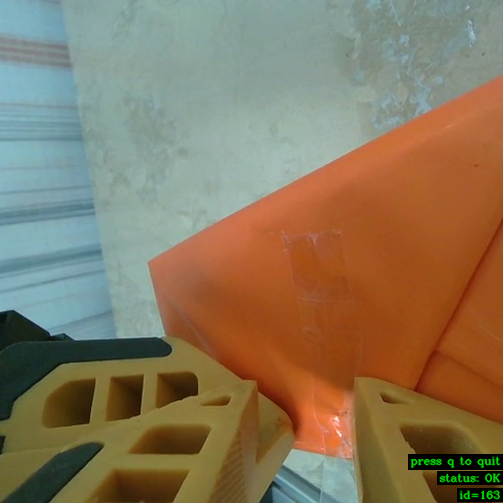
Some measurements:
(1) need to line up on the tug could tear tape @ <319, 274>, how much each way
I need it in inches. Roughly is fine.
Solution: 0 to the right; 1 up
